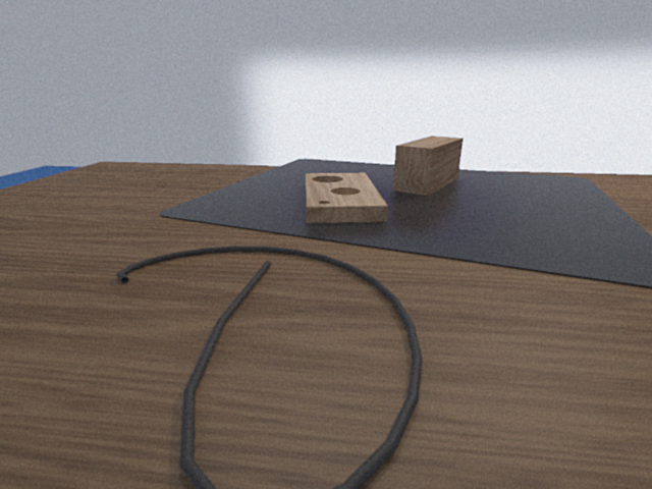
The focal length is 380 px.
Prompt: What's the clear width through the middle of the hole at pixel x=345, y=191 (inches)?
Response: 1.1 inches

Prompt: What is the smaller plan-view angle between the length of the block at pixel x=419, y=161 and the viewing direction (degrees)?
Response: 35 deg

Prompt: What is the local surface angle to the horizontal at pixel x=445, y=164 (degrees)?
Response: 90 deg

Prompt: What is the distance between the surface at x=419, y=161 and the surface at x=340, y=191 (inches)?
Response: 3.3 inches

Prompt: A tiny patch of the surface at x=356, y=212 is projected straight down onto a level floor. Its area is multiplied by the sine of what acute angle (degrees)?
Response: 0 deg

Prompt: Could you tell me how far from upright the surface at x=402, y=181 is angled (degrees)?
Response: 0 deg

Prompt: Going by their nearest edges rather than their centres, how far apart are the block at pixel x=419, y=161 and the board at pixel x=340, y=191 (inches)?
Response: 1.0 inches

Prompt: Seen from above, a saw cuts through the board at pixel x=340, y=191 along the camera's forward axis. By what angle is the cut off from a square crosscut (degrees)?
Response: 87 deg

